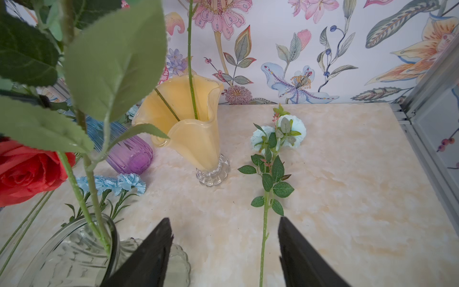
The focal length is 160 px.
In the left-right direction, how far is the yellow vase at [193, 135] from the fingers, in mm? left 47 mm
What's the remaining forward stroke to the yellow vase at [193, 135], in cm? 15.0 cm
